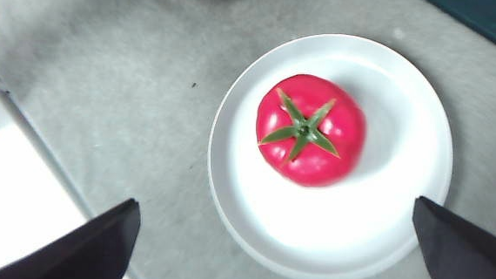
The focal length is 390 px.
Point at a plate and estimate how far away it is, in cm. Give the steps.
Pixel: (383, 221)
Edges: (261, 263), (396, 52)
Size in the image = sqrt((396 - 261)^2 + (263 - 52)^2) = 250 px
Real size: about 18.8 cm
Depth = focal length * real size / size in the image = 390 * 18.8 / 250 = 29.3 cm
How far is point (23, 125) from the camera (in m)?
0.431
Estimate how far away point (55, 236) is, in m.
0.375
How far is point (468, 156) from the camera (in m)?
0.280
